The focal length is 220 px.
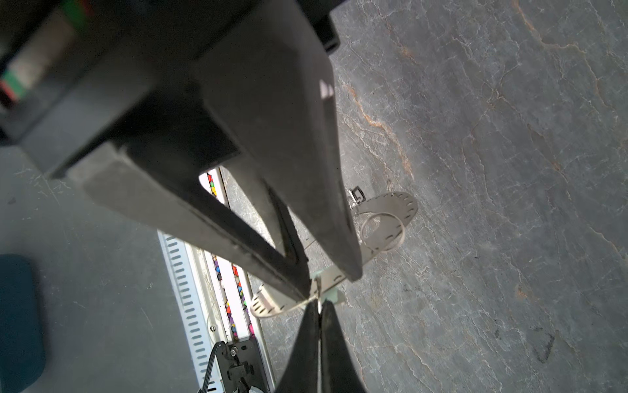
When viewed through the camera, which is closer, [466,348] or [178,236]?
[178,236]

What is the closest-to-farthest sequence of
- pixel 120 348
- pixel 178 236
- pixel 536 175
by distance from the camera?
pixel 178 236 < pixel 536 175 < pixel 120 348

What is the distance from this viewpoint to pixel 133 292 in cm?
38.8

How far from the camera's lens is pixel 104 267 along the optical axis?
395 mm

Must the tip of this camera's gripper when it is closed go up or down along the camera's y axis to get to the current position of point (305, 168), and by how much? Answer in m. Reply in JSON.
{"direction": "up", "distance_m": 0.055}

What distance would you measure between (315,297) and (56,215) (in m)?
0.571

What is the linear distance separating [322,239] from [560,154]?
437 mm

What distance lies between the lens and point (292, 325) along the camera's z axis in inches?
3.03

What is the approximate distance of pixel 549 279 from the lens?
0.321 meters

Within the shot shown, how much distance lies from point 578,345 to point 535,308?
74mm

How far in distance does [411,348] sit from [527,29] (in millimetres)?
483

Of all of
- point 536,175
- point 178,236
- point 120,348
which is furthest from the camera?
point 120,348

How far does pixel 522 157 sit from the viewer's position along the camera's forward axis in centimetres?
32.6

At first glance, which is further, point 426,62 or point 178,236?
point 426,62

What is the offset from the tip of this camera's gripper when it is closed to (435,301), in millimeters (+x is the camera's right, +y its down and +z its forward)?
(182, 111, 243)

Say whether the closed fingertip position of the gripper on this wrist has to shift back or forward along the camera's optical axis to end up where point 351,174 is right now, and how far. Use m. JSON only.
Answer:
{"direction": "forward", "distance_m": 0.257}

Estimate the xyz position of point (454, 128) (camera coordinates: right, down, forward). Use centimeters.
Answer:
(20.8, -8.5, 33.6)

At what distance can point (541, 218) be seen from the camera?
1.059ft

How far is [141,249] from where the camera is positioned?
0.388 m

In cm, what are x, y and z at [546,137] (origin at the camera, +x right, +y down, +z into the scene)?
(33.6, -7.0, 32.3)

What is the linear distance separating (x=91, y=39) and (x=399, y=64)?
0.382 m

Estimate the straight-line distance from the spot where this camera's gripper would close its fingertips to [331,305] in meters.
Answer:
0.011

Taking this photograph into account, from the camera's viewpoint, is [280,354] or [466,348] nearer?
[280,354]

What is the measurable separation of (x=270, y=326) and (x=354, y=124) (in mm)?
336

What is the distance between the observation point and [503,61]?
329mm

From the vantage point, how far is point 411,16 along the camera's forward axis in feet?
1.127

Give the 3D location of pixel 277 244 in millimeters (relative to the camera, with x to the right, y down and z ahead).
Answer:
(-18, 23, 97)
